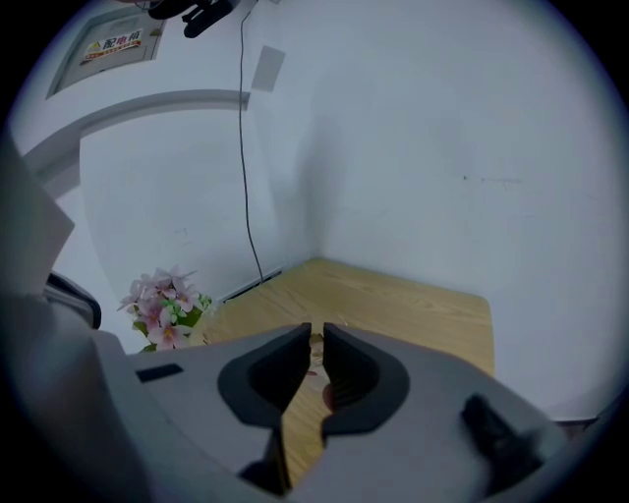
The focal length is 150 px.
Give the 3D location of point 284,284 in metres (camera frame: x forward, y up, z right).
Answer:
(0.481, -0.112, -0.105)

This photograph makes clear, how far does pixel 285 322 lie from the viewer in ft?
1.04

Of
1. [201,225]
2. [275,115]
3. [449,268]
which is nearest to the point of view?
[449,268]

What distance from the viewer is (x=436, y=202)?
0.28 meters

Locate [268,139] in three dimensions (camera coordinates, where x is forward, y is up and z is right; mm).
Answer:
(558, 496, -211)

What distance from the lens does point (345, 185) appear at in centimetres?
43.6

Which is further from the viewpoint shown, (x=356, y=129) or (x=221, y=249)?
(x=221, y=249)

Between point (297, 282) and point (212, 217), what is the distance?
38.7 cm

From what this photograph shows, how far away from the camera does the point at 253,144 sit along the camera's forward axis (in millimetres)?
518

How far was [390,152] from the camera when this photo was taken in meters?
0.31

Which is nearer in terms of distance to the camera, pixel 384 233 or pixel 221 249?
pixel 384 233

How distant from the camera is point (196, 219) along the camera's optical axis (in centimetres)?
43.3

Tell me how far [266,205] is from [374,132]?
1.609 feet

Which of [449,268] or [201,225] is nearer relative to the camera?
[449,268]

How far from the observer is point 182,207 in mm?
394

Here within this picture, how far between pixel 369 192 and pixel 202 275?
63.1cm

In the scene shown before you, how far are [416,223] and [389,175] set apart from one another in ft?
0.46

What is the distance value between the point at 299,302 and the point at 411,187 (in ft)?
1.34

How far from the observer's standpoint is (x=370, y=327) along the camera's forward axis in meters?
0.27

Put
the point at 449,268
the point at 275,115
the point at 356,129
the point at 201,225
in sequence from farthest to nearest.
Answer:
the point at 275,115, the point at 201,225, the point at 356,129, the point at 449,268

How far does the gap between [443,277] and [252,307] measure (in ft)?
1.73

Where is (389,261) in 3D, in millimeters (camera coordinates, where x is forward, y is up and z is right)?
(425, -34, 224)

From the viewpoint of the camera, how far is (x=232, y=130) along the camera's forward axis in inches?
17.61
